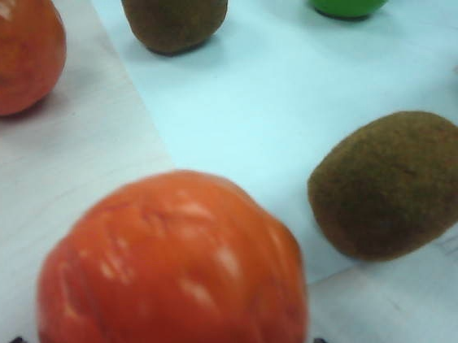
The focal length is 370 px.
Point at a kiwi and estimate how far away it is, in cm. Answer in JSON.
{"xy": [382, 191], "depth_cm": 13.4}
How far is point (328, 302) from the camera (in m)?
0.150
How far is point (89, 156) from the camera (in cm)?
19.4
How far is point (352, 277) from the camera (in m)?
0.158
